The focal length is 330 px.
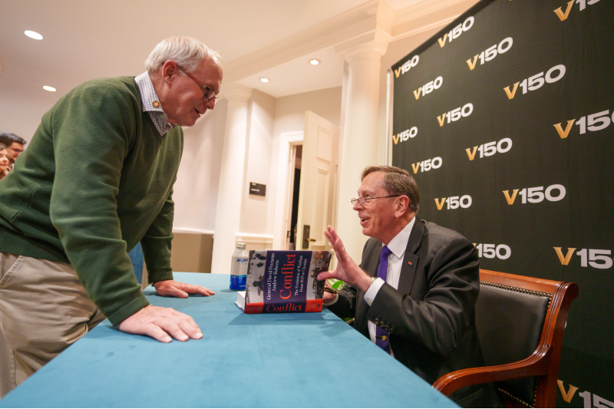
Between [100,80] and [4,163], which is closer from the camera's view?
[100,80]

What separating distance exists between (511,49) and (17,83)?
668cm

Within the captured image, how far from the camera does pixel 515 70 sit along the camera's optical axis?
1826 millimetres

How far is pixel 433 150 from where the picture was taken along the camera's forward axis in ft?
7.70

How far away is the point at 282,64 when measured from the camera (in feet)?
14.5

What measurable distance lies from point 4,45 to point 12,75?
31.5 inches

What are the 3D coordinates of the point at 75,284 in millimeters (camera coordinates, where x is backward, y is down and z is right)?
(-976, 234, -678)

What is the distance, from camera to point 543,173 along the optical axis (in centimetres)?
163

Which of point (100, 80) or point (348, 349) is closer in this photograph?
point (348, 349)

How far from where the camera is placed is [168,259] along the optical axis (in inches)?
54.9

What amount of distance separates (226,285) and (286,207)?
3.68 meters

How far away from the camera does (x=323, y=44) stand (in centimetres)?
393

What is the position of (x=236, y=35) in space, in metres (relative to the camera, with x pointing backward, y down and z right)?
(-4.18, -2.12, -0.89)

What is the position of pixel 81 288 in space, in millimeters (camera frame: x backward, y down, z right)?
(-986, 250, -667)

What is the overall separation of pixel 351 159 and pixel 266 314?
2568 millimetres

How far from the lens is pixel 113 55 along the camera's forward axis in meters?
4.63

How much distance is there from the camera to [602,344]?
4.46 feet

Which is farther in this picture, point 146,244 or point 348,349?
point 146,244

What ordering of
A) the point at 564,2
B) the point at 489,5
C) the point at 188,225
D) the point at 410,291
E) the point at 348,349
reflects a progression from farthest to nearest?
the point at 188,225 > the point at 489,5 > the point at 564,2 > the point at 410,291 > the point at 348,349

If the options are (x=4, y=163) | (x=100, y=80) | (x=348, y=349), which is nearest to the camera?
(x=348, y=349)

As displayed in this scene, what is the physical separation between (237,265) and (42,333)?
2.27ft

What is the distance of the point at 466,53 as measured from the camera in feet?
7.09

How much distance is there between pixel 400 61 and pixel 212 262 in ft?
12.3
